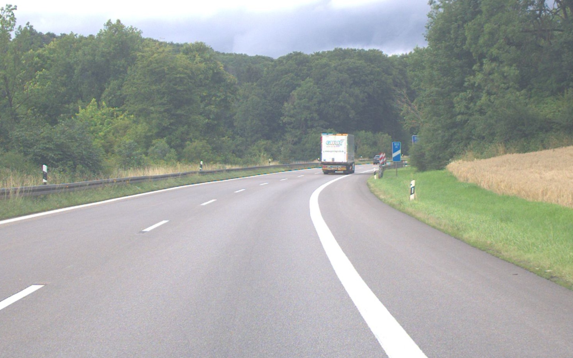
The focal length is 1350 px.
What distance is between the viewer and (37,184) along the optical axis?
44.1 m

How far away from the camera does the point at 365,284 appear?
55.5 ft

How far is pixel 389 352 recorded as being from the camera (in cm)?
1100

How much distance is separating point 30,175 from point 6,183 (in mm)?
6240

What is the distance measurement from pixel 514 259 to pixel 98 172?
41.0 metres

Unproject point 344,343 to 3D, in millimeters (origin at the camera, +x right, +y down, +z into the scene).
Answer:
(497, 1396, 11560)

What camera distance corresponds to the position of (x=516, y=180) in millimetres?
56536

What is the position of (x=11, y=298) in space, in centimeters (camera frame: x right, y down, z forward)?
(-301, 130, 1477)

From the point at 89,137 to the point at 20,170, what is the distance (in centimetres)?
1692

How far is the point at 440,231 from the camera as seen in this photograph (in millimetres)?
29174

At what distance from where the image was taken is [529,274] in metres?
18.7

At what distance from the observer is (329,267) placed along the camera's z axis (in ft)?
64.2

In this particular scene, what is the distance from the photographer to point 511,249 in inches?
908

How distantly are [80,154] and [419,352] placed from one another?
4980 cm

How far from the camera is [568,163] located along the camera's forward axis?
208 ft

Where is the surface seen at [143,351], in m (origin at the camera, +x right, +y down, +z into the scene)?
(-1.15, 1.38, 10.93)

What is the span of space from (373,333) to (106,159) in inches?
1988

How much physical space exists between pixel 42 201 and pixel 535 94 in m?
46.5
